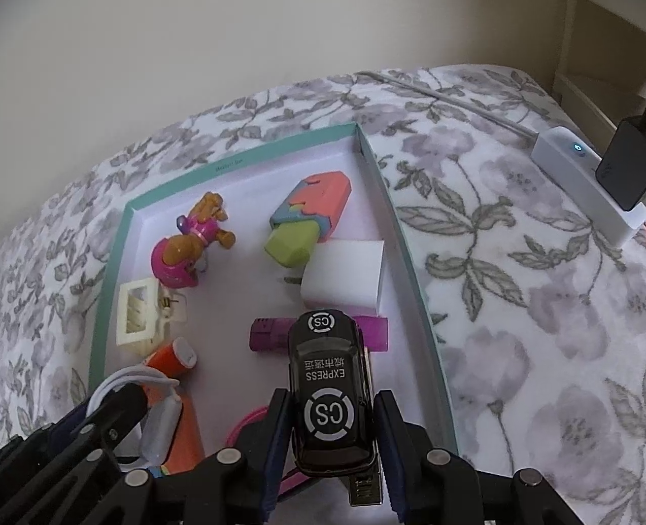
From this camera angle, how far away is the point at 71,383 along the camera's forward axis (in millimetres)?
208

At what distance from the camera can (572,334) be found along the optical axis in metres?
0.145

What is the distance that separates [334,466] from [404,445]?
33mm

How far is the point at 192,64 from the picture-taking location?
350 millimetres

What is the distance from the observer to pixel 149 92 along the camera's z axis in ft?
1.221

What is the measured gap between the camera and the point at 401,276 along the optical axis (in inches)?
7.22

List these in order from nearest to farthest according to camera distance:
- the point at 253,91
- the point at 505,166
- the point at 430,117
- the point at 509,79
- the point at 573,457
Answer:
1. the point at 573,457
2. the point at 505,166
3. the point at 430,117
4. the point at 509,79
5. the point at 253,91

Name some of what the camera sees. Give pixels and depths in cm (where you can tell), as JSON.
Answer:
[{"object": "white plug", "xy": [343, 273], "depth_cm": 16.6}, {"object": "black toy car", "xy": [329, 389], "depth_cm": 10.4}, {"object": "green-rimmed white tray", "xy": [430, 334], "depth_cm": 14.0}, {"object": "black charger", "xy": [635, 165]}, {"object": "colourful popsicle toy", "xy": [309, 211], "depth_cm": 17.1}]

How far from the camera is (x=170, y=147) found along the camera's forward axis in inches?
14.17

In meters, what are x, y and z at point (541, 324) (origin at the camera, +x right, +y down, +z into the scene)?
(0.133, 0.032, 0.154)

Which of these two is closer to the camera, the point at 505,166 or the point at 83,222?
the point at 505,166

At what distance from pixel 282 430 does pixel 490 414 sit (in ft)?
0.388

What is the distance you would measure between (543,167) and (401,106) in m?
0.154

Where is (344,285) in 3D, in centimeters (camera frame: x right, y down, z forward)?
(1.1, 1.2, 16.3)

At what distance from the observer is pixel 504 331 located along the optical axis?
15.8cm

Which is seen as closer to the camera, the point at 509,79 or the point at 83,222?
the point at 509,79

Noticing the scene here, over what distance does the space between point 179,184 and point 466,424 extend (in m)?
0.291

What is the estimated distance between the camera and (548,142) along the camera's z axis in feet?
0.652
